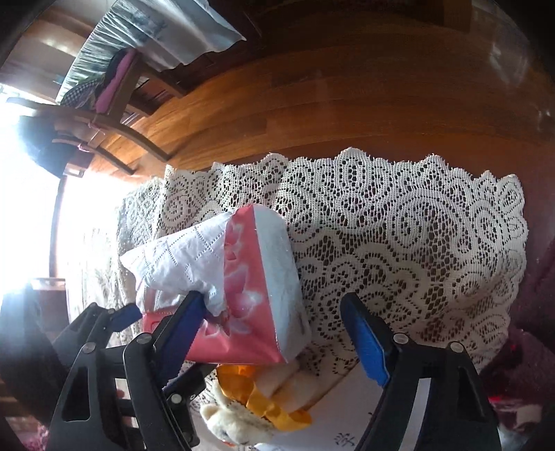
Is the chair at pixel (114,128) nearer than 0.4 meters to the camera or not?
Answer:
No
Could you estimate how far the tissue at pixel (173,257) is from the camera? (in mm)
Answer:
113
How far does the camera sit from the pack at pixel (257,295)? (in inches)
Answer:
3.9
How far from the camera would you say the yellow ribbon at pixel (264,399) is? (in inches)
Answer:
4.3
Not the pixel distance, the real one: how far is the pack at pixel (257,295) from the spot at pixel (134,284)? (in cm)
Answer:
20.8
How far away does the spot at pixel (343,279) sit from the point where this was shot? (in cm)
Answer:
13.1
